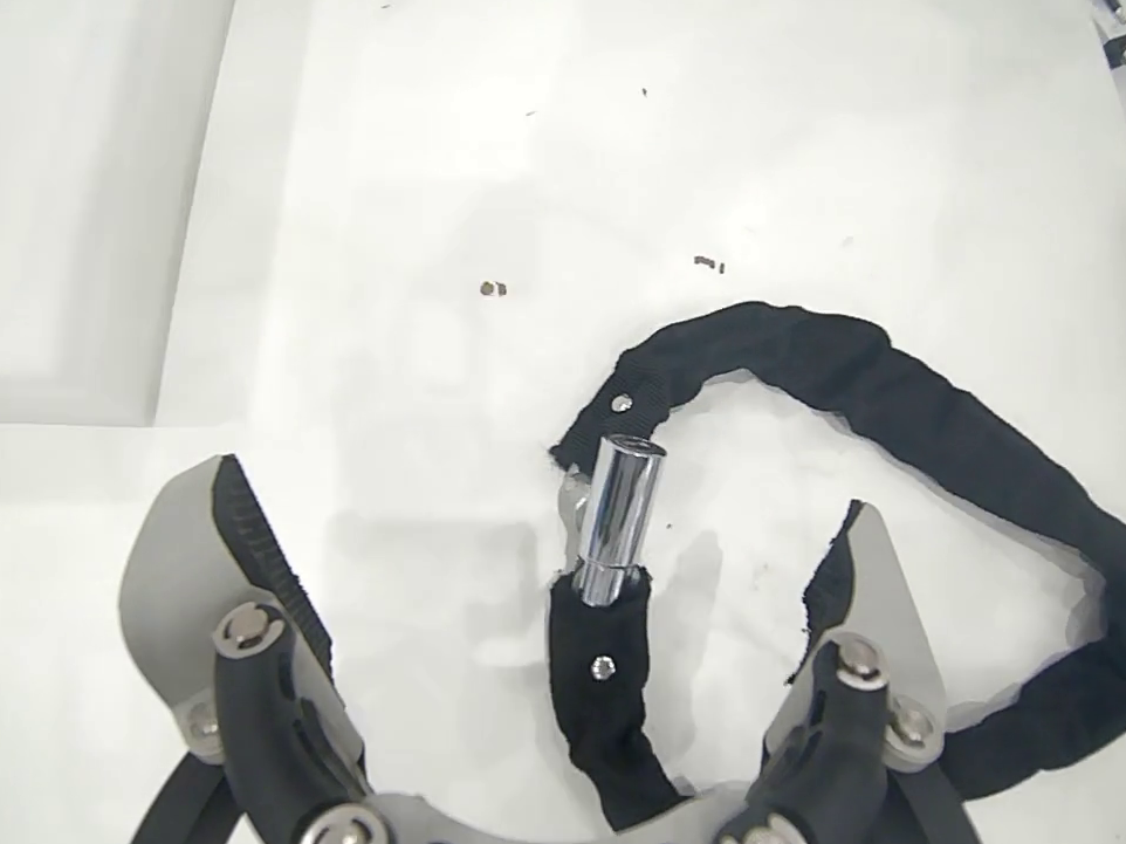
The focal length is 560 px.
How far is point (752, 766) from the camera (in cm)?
17.9
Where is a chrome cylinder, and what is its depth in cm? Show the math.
Pixel: (615, 521)
Edges: (593, 605), (635, 437)
Size in pixels = √((635 - 593)² + (605 - 437)²) = 173 px
True size ≈ 4.9 cm
Depth = focal length · true size / size in pixels = 560 · 4.9 / 173 = 15.9 cm
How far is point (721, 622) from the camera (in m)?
0.19
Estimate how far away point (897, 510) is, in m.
0.20
